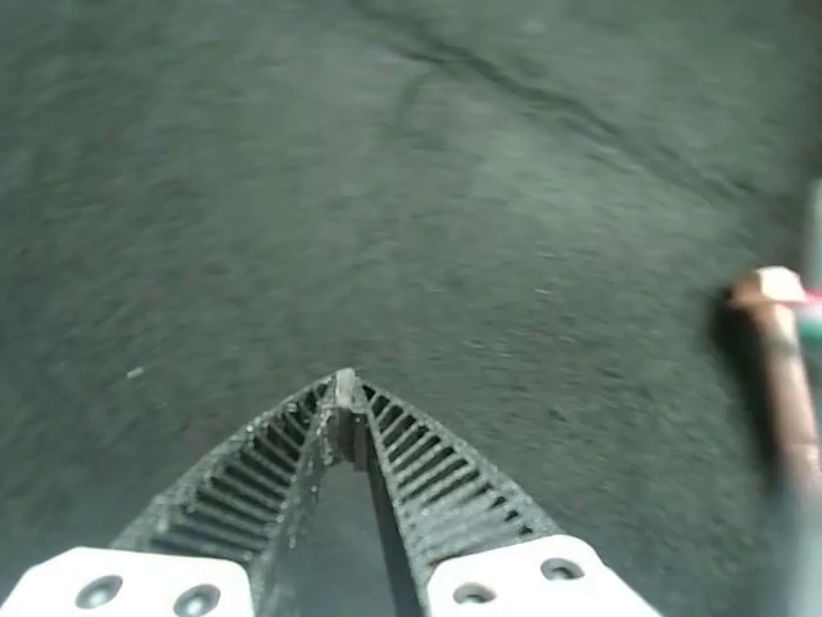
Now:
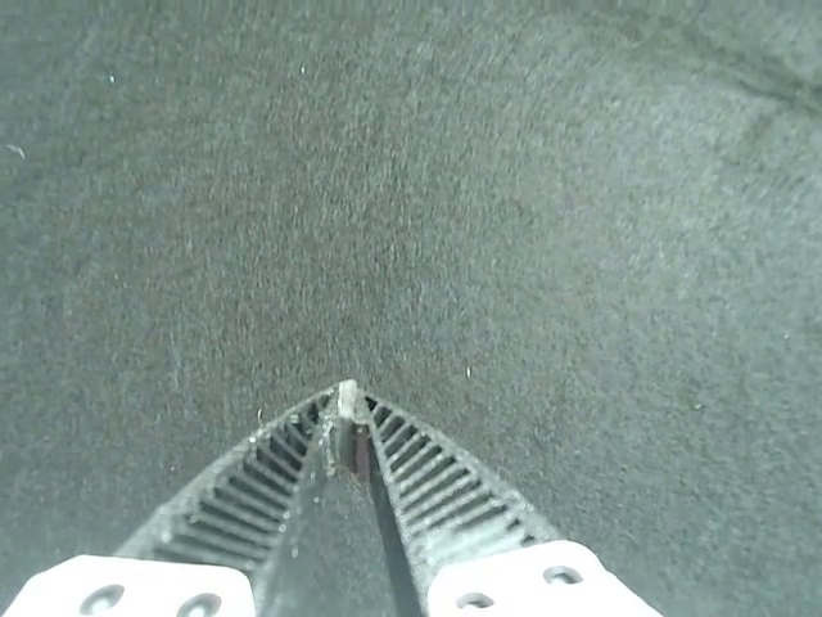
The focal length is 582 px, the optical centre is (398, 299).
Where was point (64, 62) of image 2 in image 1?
out of view
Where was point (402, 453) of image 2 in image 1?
on the gripper
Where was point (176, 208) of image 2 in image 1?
out of view
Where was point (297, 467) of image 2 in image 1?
on the gripper
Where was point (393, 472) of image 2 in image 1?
on the gripper
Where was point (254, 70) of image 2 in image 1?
out of view
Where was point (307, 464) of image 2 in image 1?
on the gripper
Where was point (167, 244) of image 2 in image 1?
out of view
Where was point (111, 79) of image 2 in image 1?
out of view
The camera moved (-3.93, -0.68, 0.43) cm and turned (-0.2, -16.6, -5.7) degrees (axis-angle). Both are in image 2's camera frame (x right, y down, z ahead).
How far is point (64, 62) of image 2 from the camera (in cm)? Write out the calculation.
Match in image 1: out of view, so can't triangulate
Depth ≈ 19.9 cm
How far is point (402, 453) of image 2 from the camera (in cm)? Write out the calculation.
Match in image 1: it moves with the camera, so can't triangulate
Depth ≈ 10.4 cm
